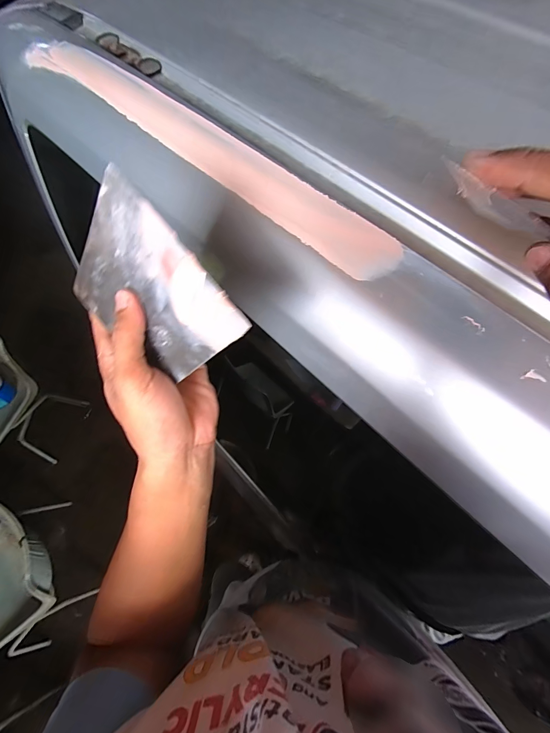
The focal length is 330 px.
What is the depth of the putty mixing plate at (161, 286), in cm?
24.0
